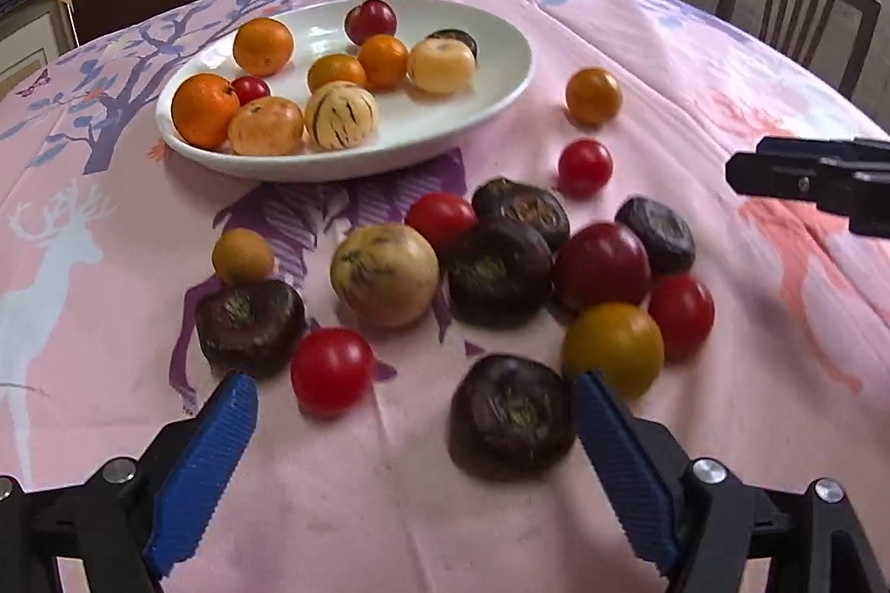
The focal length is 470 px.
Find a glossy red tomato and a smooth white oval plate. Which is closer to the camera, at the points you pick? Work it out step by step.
Glossy red tomato: at (331, 368), depth ≈ 14.9 cm
Smooth white oval plate: at (497, 58), depth ≈ 30.3 cm
Comparison: 14.9 < 30.3
Closer to the camera: glossy red tomato
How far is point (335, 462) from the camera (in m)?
0.147
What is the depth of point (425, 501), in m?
0.136
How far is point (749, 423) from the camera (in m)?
0.134
